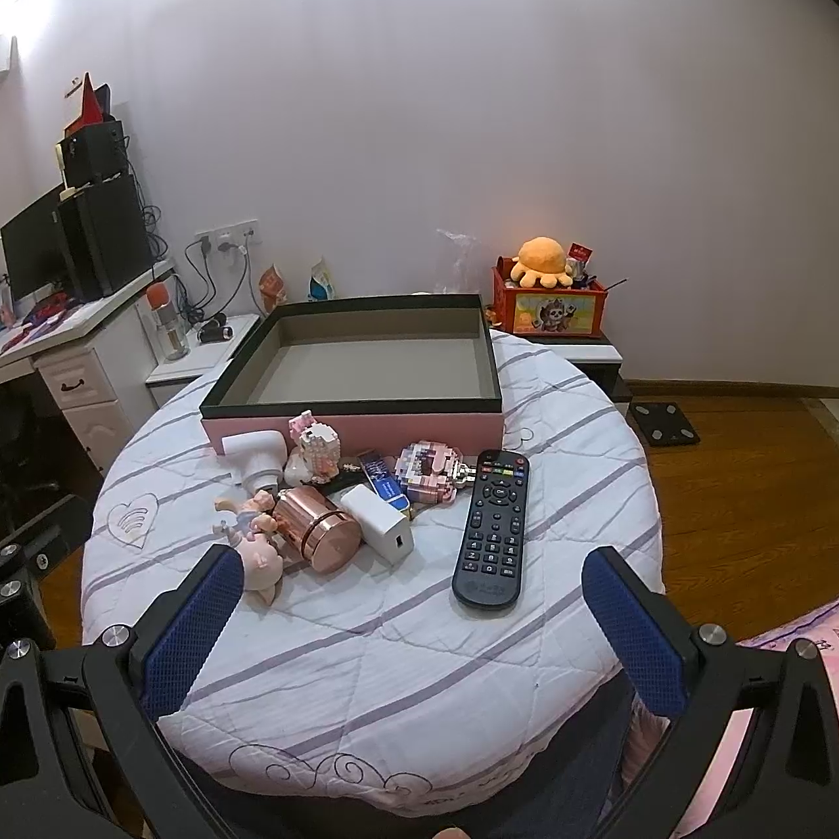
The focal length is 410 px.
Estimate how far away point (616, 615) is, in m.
0.086
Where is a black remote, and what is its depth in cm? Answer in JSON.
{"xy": [485, 582], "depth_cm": 24.8}
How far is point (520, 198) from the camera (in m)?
1.085
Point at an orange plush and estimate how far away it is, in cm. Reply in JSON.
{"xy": [540, 262], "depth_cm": 105.7}
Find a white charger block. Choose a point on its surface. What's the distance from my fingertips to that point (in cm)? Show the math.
Where the fingertips would meet: at (413, 547), depth ~ 12.9 cm
White charger block: at (386, 529), depth ~ 26.2 cm
Ahead = object depth - fingertip depth = 26.2 - 12.9 = 13.3 cm
Right of the fingertips ~ -1.7 cm
Down from the fingertips ~ 2.5 cm
Total distance = sqrt(ahead**2 + right**2 + down**2) = sqrt(13.3**2 + (-1.7)**2 + 2.5**2) = 13.6 cm
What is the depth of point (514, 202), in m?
1.095
